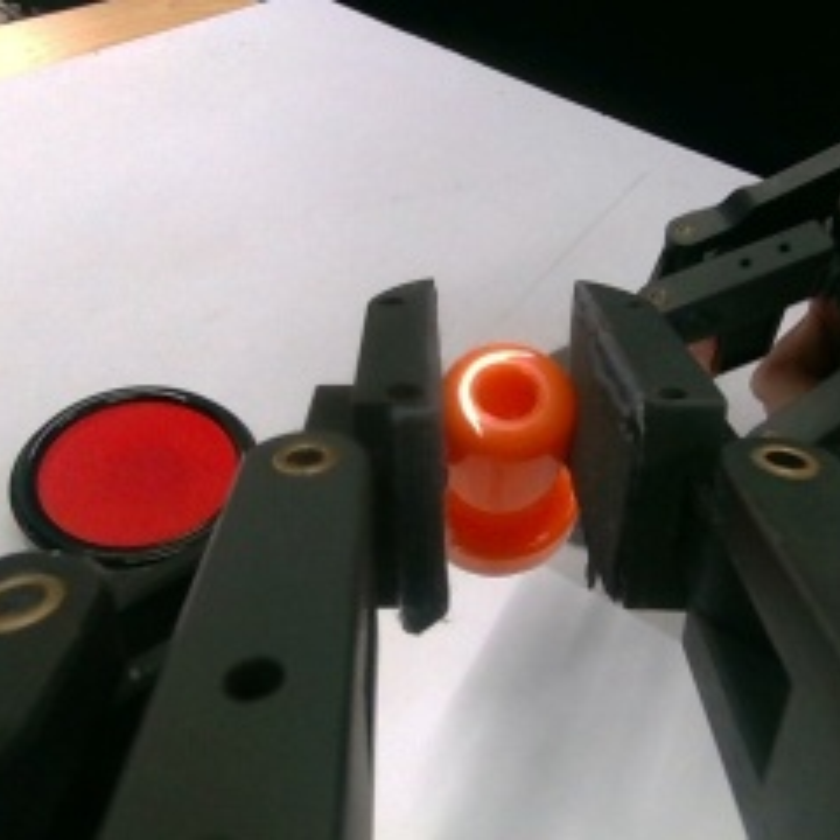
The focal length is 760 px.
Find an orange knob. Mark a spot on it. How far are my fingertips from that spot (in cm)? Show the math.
Where the fingertips would meet: at (485, 387), depth ≈ 10.8 cm
Orange knob: at (505, 386), depth ≈ 10.6 cm
Ahead = object depth - fingertip depth = 10.6 - 10.8 = -0.2 cm
Right of the fingertips ≈ 0.3 cm
Down from the fingertips ≈ 0.0 cm
Straight-line distance = √(ahead² + right² + down²) = √((-0.2)² + 0.3² + 0.0²) = 0.4 cm
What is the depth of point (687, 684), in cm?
21.9
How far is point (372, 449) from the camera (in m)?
0.083
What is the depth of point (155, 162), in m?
0.360
